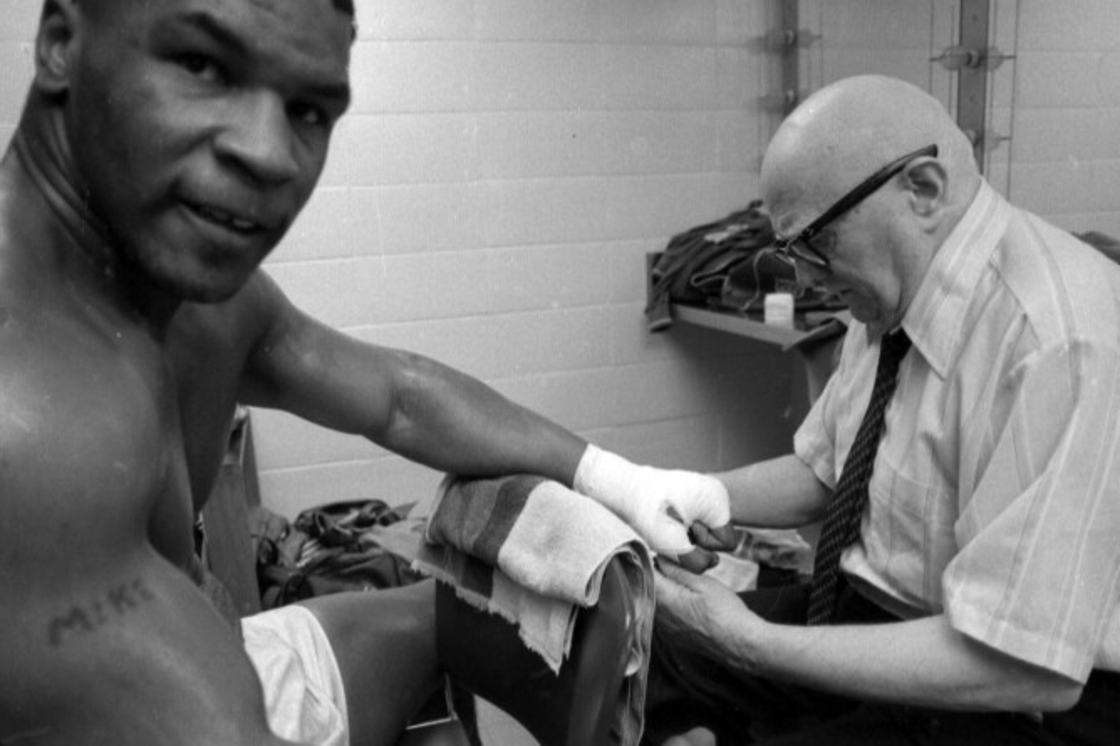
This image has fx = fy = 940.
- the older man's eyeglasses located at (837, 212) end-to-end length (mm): 181
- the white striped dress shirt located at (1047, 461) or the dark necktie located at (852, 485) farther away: dark necktie
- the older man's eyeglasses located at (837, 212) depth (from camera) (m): 0.858
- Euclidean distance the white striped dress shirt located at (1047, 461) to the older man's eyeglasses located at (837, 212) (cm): 27.6
